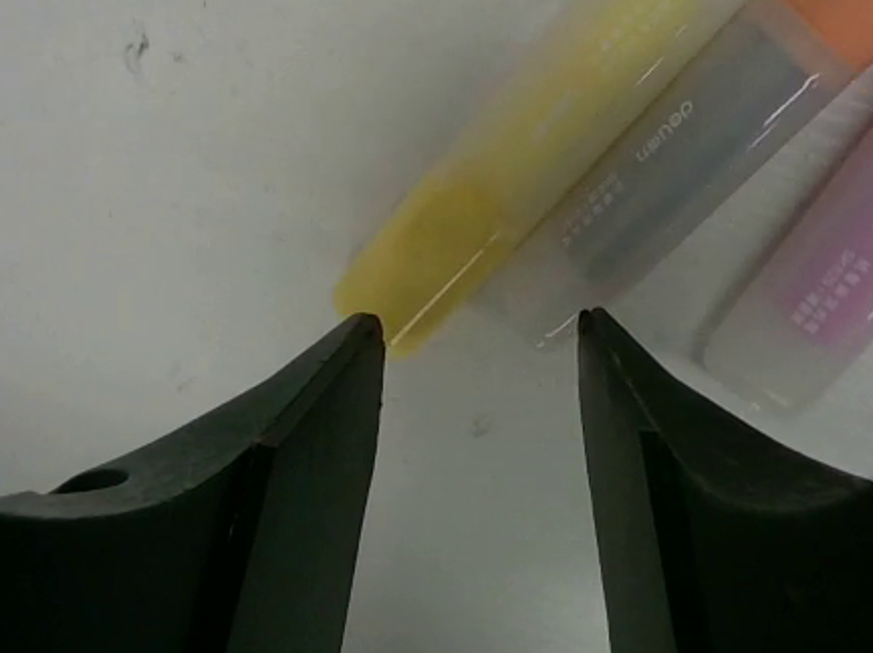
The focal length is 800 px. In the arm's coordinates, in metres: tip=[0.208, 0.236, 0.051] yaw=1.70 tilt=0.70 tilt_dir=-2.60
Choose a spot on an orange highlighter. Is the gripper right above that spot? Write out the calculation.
Orange highlighter: at (807, 59)
Spot straight below the gripper: (524, 283)
Gap right in the image ≈ 0.055 m
Gap up in the image ≈ 0.048 m
Image right, in the arm's axes = (cos(yaw), sin(yaw)) = (cos(1.70), sin(1.70)) = (-0.129, 0.992)
Image up, in the arm's axes = (-sin(yaw), cos(yaw)) = (-0.992, -0.129)
Move = gap right × image right + gap up × image up = 0.055 × (-0.129, 0.992) + 0.048 × (-0.992, -0.129) = (-0.055, 0.048) m
Goal = tip + move = (0.208, 0.236) + (-0.055, 0.048) = (0.153, 0.284) m
Length of the move = √((-0.055)² + 0.048²) = 0.073 m
Lined up (within 0.02 m)? 0.073 ≥ 0.02, so no
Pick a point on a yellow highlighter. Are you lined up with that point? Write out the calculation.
Yellow highlighter: at (525, 148)
Spot straight below the gripper: (524, 283)
Gap right in the image ≈ 0.004 m
Gap up in the image ≈ 0.031 m
Image right, in the arm's axes = (cos(yaw), sin(yaw)) = (cos(1.70), sin(1.70)) = (-0.129, 0.992)
Image up, in the arm's axes = (-sin(yaw), cos(yaw)) = (-0.992, -0.129)
Move = gap right × image right + gap up × image up = 0.004 × (-0.129, 0.992) + 0.031 × (-0.992, -0.129) = (-0.031, 0.000) m
Goal = tip + move = (0.208, 0.236) + (-0.031, 0.000) = (0.177, 0.236) m
Length of the move = √((-0.031)² + 0.000²) = 0.031 m
Lined up (within 0.02 m)? 0.031 ≥ 0.02, so no
